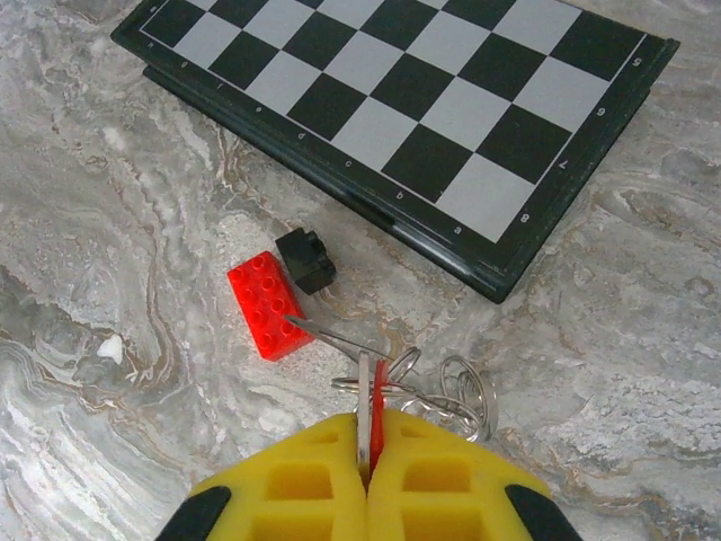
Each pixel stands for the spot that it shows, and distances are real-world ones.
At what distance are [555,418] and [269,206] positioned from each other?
0.749 ft

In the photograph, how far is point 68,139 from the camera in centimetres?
37.5

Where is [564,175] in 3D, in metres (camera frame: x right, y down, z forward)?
(0.112, -0.053, 0.241)

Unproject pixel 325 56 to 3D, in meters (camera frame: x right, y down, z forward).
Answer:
(-0.025, -0.145, 0.297)

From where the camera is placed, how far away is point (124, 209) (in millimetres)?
340

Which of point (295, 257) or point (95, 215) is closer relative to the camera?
point (295, 257)

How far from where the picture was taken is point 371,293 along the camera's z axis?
0.283m

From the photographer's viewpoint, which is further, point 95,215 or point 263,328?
point 95,215

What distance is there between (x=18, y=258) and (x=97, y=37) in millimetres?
219

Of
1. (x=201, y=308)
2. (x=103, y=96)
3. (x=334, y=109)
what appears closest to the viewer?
(x=334, y=109)

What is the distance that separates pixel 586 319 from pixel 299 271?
0.171 m

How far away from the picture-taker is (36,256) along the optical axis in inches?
13.48

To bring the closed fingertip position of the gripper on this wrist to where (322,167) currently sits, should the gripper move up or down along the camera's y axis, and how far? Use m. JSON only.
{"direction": "up", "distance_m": 0.099}

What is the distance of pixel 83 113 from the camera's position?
0.381 meters

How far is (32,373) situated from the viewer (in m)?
0.311

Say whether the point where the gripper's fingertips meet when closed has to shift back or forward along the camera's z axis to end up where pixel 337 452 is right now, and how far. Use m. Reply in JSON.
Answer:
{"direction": "back", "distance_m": 0.018}

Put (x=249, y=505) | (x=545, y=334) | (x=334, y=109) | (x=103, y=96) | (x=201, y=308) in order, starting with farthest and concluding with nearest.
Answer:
1. (x=103, y=96)
2. (x=201, y=308)
3. (x=334, y=109)
4. (x=545, y=334)
5. (x=249, y=505)

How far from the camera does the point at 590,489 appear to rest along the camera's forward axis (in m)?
0.228

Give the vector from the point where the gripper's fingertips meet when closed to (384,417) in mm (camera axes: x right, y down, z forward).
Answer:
(4, -5, -3)

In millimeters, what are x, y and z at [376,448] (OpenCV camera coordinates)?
(3, 31, 76)

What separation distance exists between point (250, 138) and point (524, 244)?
0.213 meters

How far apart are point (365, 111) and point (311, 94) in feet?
0.133

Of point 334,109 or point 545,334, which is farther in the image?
point 334,109

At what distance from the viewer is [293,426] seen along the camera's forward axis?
0.267 m

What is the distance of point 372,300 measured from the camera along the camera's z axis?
0.282 m

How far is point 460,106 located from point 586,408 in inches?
7.42

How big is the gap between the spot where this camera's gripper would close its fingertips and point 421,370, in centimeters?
17.5
